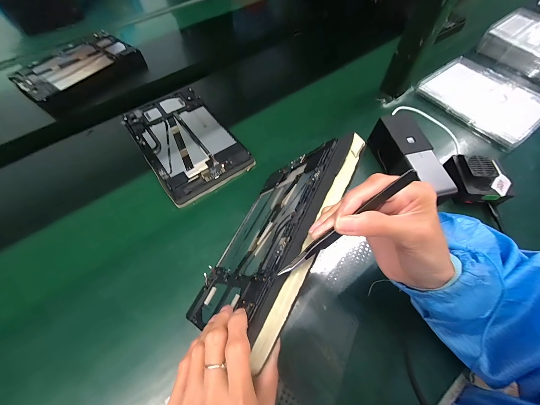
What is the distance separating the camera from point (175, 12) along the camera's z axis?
28.44 inches

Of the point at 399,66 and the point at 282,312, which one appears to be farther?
the point at 399,66

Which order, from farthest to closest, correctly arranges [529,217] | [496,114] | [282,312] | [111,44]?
[111,44] > [496,114] > [529,217] > [282,312]

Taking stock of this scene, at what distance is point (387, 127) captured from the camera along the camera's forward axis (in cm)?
37.7

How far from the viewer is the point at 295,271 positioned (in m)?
0.191

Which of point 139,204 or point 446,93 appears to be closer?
point 139,204

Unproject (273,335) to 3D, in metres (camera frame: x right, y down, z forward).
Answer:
(0.002, 0.099, 0.173)

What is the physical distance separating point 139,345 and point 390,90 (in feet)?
2.001

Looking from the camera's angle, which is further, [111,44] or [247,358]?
[111,44]

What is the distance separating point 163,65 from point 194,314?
0.845 metres

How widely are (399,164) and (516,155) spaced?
0.789ft

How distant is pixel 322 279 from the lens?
0.314m

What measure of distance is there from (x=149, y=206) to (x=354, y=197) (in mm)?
499

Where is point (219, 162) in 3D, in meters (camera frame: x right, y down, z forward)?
(-0.089, -0.069, 0.405)

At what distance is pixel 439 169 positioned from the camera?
34.3cm

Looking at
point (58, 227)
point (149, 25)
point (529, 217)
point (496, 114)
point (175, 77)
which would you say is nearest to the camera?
point (529, 217)

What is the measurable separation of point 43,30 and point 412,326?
110.1 centimetres

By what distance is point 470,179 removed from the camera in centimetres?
35.5

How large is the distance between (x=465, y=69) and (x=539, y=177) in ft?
0.955

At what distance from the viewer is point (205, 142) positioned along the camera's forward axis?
0.421 meters

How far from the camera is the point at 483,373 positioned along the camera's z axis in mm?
237

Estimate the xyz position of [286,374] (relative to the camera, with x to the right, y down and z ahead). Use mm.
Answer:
(19, 199, 270)

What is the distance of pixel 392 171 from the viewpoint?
15.11 inches
